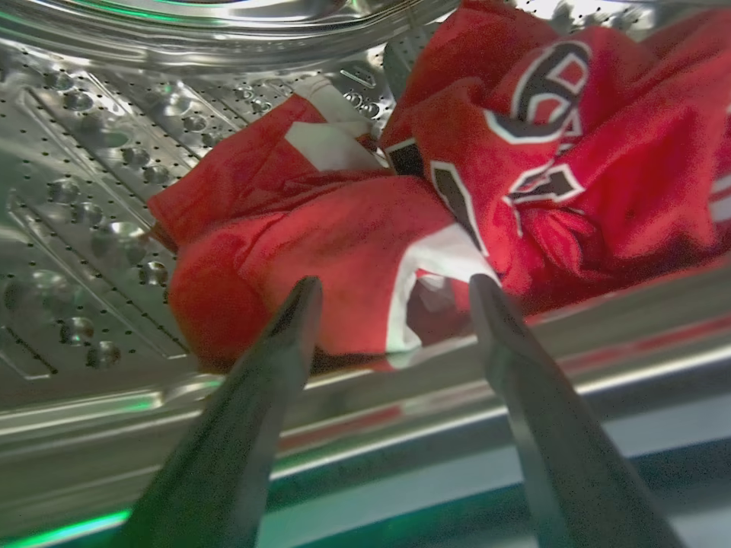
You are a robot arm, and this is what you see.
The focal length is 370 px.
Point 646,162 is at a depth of 0.128 metres.
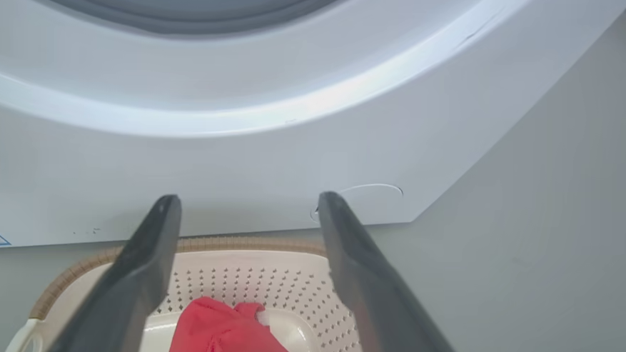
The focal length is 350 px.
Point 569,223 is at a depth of 0.630 metres.
